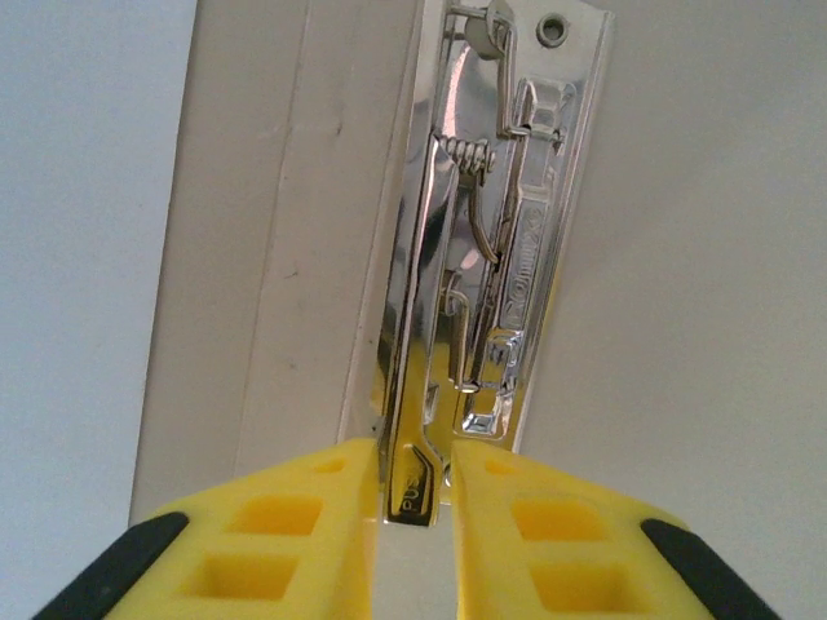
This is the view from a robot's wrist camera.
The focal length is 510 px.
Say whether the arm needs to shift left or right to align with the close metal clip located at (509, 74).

Going by the photo, right.

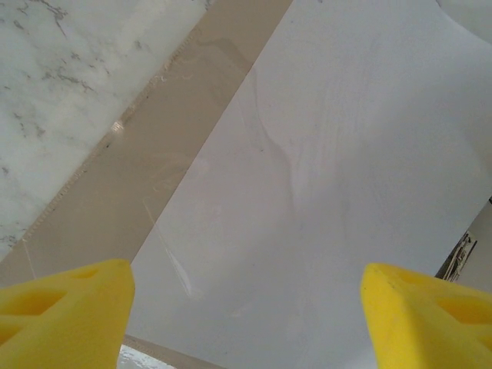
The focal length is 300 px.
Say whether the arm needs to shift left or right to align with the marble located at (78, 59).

Going by the photo, left.

